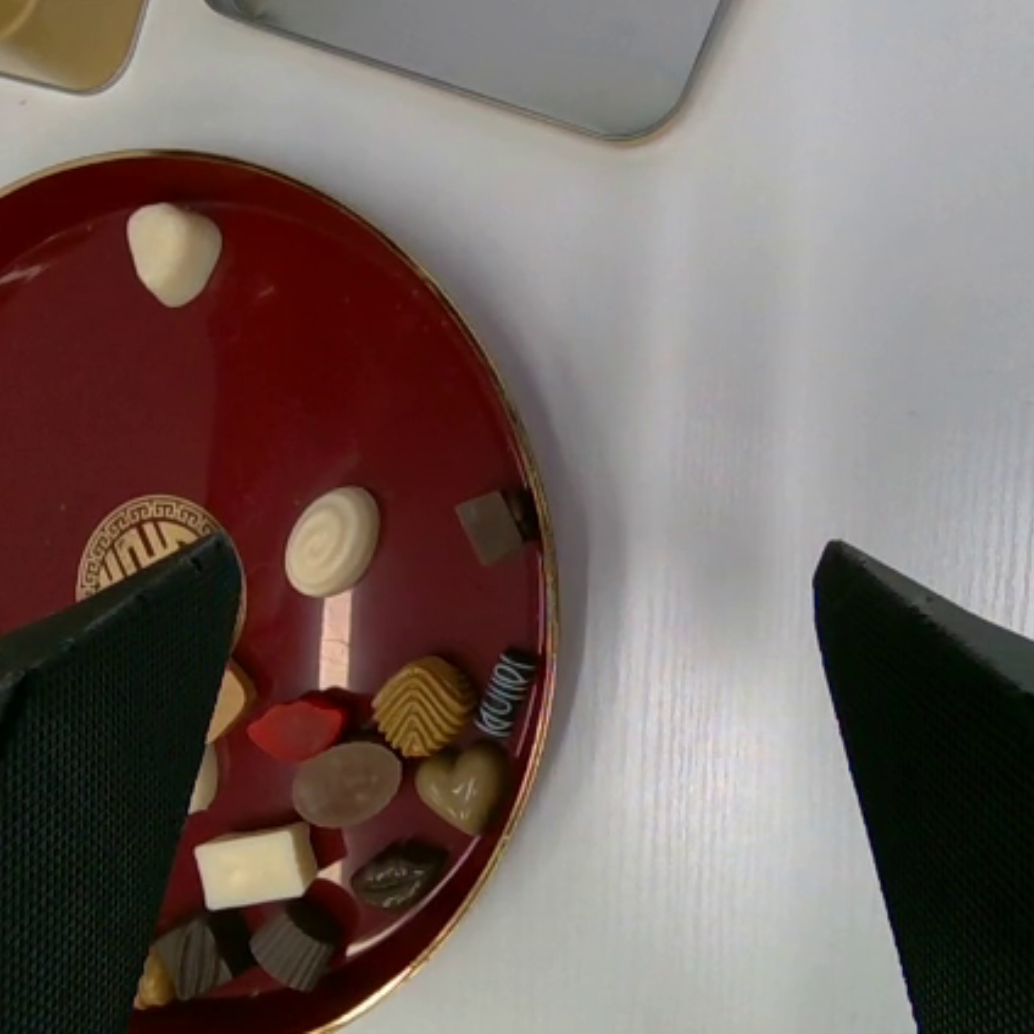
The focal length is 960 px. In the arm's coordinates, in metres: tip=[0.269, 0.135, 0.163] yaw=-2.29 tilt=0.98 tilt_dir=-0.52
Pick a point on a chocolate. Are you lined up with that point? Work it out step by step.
Chocolate: pixel (403, 874)
Going straight down, the gripper lands at: (671, 541)
Error right in the picture ≈ -0.081 m
Error up in the picture ≈ -0.104 m
Picture right, in the arm's axes = (cos(yaw), sin(yaw)) = (cos(-2.29), sin(-2.29)) = (-0.659, -0.752)
Picture up, in the arm's axes = (-sin(yaw), cos(yaw)) = (0.752, -0.659)
Move = error right · picture right + error up · picture up = -0.081 · (-0.659, -0.752) + (-0.104) · (0.752, -0.659) = (-0.025, 0.129) m
Goal = tip + move = (0.269, 0.135) + (-0.025, 0.129) = (0.244, 0.264) m
Length of the move = √((-0.025)² + 0.129²) = 0.131 m
Lined up (within 0.02 m)? 0.131 ≥ 0.02, so no
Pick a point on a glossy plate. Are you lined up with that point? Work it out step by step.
Glossy plate: pixel (13, 393)
Going straight down, the gripper lands at: (671, 541)
Error right in the picture ≈ -0.245 m
Error up in the picture ≈ 0.052 m
Picture right, in the arm's axes = (cos(yaw), sin(yaw)) = (cos(-2.29), sin(-2.29)) = (-0.659, -0.752)
Picture up, in the arm's axes = (-sin(yaw), cos(yaw)) = (0.752, -0.659)
Move = error right · picture right + error up · picture up = -0.245 · (-0.659, -0.752) + 0.052 · (0.752, -0.659) = (0.201, 0.150) m
Goal = tip + move = (0.269, 0.135) + (0.201, 0.150) = (0.470, 0.285) m
Length of the move = √(0.201² + 0.150²) = 0.251 m
Lined up (within 0.02 m)? 0.251 ≥ 0.02, so no
